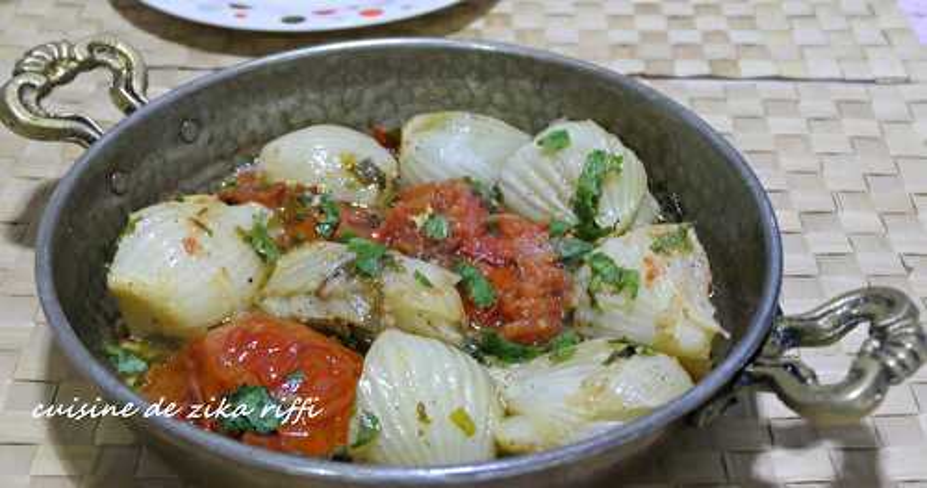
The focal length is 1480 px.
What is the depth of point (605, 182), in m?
0.484
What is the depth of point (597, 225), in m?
0.481
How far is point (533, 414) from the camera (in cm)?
41.7
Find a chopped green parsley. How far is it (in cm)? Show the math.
Pixel: (592, 192)
Opposite edges: (581, 238), (603, 151)
Span in pixels = √((603 - 581)² + (238 - 151)²) = 90 px
Actual span ≈ 2.9 cm
Distance from the camera = focal length × actual span / span in pixels = 1480 × 2.9 / 90 = 47.7 cm
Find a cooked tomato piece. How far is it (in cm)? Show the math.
Pixel: (271, 372)
Opposite edges: (152, 368), (353, 396)
Span in pixels = √((353 - 152)² + (396 - 368)²) = 203 px
Actual span ≈ 5.9 cm
Distance from the camera = focal length × actual span / span in pixels = 1480 × 5.9 / 203 = 43.0 cm
